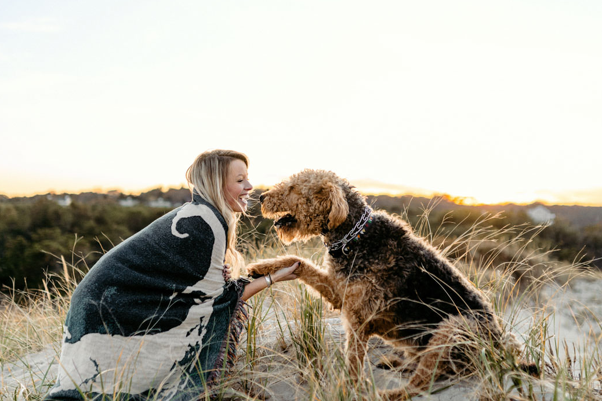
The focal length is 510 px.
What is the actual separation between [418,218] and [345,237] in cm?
292

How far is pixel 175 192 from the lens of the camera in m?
27.9

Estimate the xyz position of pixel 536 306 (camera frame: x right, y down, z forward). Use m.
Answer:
(1.95, 0.88, 4.51)

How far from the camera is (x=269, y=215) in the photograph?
3894 millimetres

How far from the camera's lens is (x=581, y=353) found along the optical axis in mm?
4331

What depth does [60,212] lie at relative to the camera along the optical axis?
24743 millimetres

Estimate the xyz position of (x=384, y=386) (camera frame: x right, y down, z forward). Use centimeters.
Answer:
(58, 132, 380)

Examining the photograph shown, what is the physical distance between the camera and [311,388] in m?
3.17

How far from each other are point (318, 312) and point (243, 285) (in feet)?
2.34

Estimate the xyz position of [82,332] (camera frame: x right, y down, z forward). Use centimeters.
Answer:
(-150, 90, 342)

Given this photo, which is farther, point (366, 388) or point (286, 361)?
point (286, 361)

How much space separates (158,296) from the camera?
11.6ft

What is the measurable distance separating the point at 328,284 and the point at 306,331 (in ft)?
2.02

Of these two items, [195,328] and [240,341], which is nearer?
[195,328]

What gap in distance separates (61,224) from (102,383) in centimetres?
2324

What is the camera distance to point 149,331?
3.50 meters

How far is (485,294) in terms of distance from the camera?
475 centimetres

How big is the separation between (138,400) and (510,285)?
3.87m

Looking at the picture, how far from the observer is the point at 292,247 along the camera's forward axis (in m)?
8.56

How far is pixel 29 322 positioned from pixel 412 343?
4.93 metres

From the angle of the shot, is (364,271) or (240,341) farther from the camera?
(240,341)
